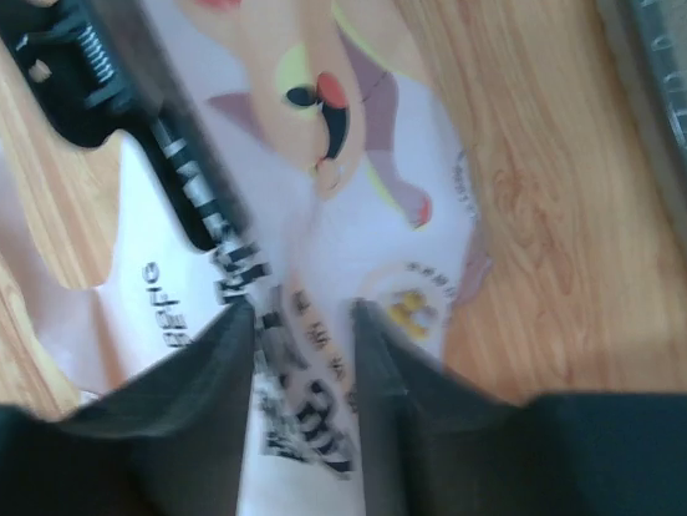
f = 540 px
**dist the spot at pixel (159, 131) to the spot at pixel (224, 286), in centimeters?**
Just about 4.9 cm.

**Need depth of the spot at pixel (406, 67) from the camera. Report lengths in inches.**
It's 8.9 in away.

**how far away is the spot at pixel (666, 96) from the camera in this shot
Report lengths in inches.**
Roughly 9.2 in.

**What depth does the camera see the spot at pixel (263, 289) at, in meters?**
About 0.153 m.

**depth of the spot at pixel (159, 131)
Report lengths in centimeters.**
Close to 13.5 cm.

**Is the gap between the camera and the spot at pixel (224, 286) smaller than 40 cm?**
Yep

